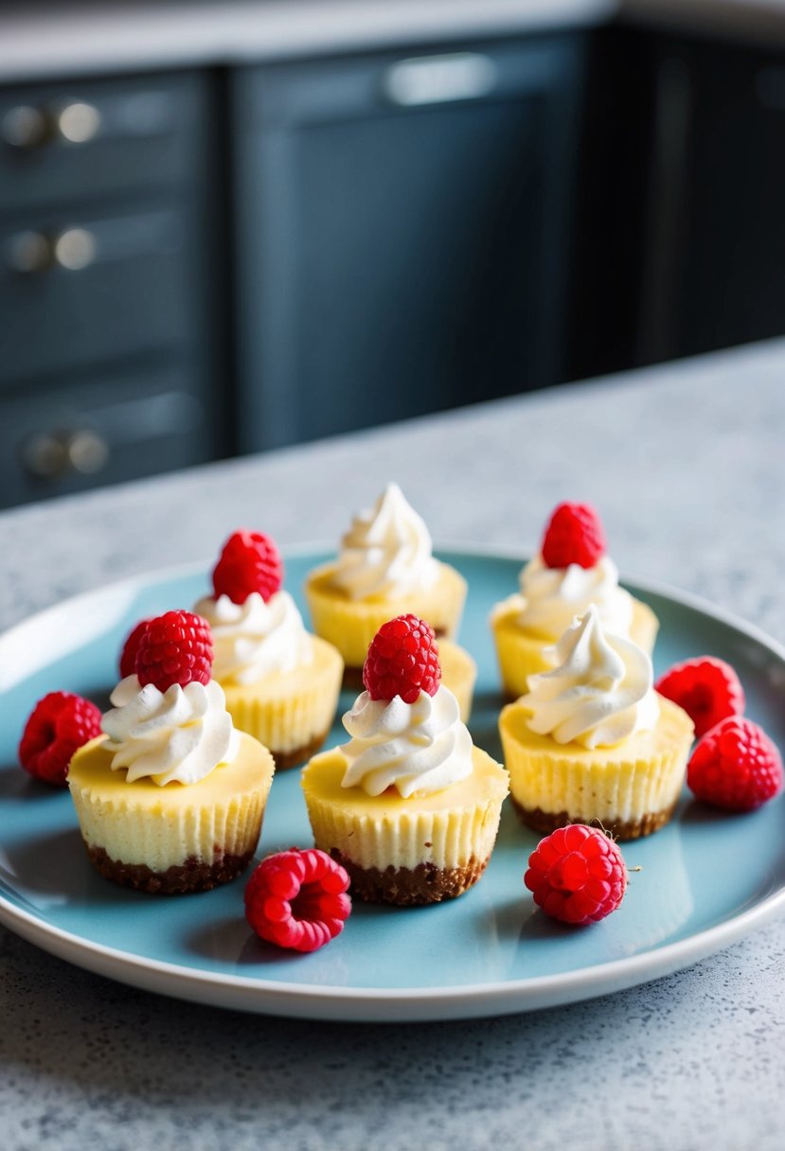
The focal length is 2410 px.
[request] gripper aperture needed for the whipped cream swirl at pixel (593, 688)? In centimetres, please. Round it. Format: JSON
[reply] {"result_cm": 4}
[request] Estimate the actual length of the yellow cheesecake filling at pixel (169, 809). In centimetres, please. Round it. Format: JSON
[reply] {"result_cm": 4}
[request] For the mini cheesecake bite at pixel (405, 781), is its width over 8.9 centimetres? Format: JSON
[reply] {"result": false}
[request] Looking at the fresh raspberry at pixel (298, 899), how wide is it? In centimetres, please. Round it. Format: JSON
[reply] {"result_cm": 2}
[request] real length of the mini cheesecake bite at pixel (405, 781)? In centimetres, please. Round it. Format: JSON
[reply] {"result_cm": 7}
